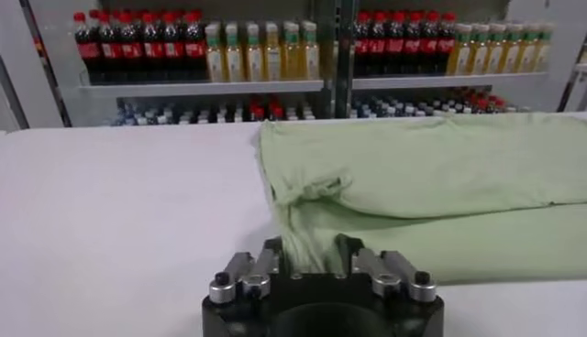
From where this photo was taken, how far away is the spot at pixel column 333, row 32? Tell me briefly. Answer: Close to 1033 mm.
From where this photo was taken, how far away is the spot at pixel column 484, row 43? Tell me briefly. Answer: Close to 1206 mm.
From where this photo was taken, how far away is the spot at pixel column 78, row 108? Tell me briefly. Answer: Close to 1090 mm.
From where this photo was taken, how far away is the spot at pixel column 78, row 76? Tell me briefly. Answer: Close to 1083 mm.
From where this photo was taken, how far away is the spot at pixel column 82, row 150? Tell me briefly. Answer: Close to 398 mm.
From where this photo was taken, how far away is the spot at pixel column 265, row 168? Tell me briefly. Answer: Close to 355 mm.
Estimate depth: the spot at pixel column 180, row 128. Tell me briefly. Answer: Approximately 467 mm.
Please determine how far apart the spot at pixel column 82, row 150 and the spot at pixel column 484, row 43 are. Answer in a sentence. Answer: It comes to 1413 mm.
